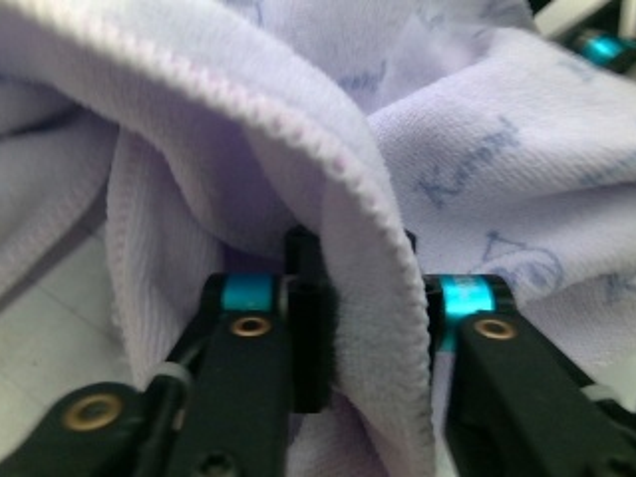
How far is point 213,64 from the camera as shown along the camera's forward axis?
0.062 meters

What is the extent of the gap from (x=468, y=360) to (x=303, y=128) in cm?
4.3

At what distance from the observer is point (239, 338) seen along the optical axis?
6.5 centimetres

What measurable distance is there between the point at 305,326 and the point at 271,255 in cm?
2.3

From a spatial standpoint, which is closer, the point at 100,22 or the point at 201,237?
the point at 100,22

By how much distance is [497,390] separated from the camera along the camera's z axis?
5.7 cm

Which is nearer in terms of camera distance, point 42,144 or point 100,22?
point 100,22

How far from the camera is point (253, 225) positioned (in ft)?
0.290

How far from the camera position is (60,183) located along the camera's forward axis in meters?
0.093

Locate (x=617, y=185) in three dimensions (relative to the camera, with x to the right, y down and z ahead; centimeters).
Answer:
(5.9, -1.0, 8.7)

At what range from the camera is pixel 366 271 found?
2.82 inches

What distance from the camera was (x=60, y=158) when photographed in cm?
9.2

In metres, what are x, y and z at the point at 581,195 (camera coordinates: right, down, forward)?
(0.054, -0.009, 0.090)

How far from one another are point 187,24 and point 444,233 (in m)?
0.067

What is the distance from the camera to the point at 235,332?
66 mm

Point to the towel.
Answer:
(517, 169)

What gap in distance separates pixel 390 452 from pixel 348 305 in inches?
1.15
